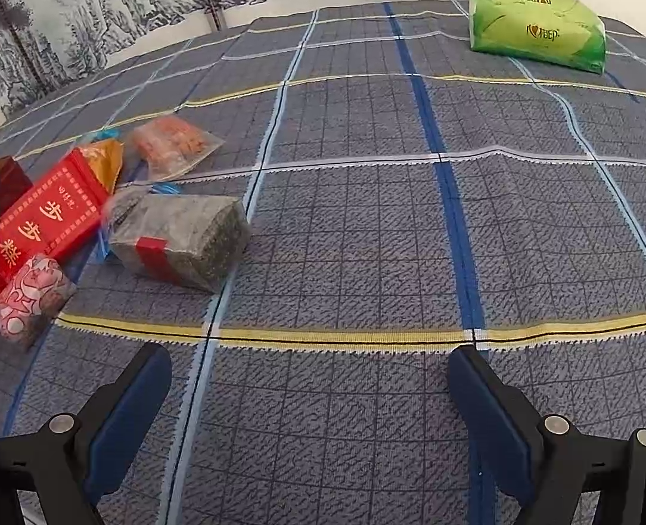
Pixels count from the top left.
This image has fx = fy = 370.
How far away does the green tissue pack near (539, 28) sit from the point where this was shot in centimetres? A rough figure will do.
approx. 23 centimeters
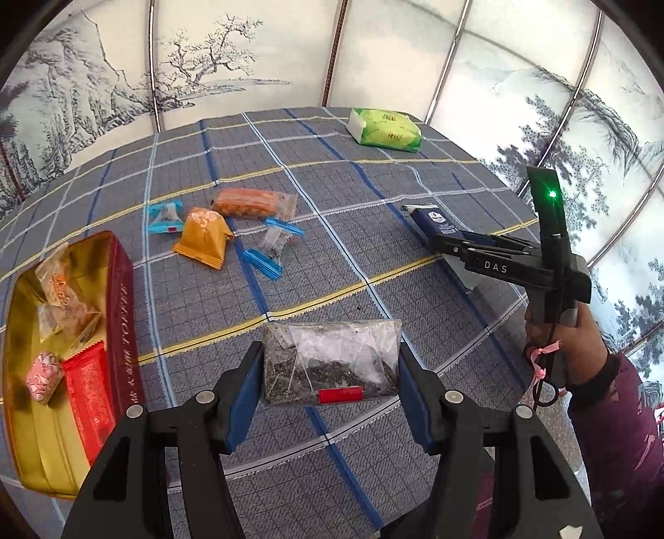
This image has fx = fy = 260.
How far away does the point at (272, 440) sit from the point where this was shot in centimetres? A rough figure will do.
approx. 16 centimeters
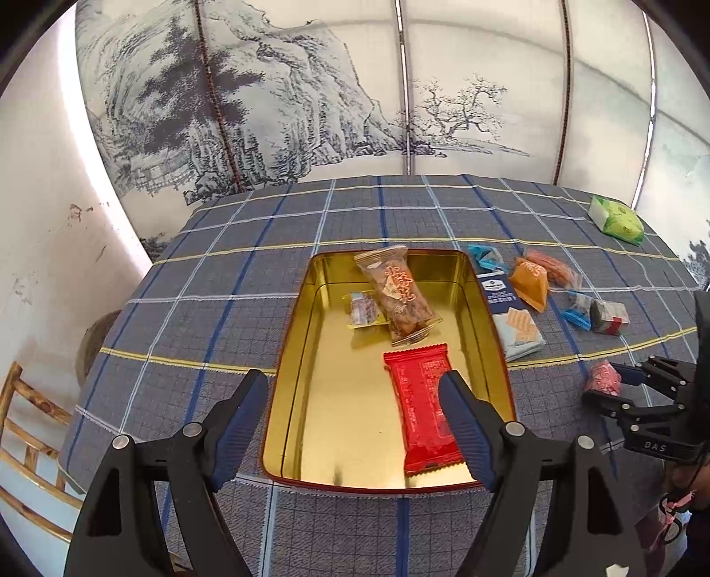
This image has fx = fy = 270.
How far away does the red toffee tin near (288, 354) sit from the point where this was shot in centimetres? A rough figure will do.
approx. 22 centimeters
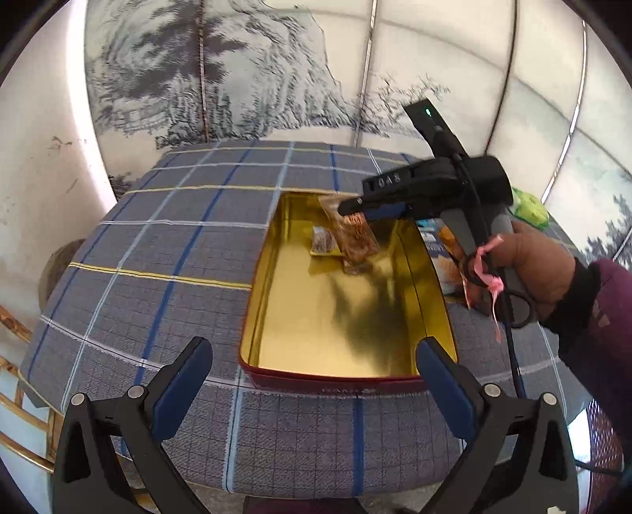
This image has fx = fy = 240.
How far away does the ink landscape screen near (245, 79) sit from the point where this was shot in centimetres? A rough figure will do.
approx. 53 centimeters
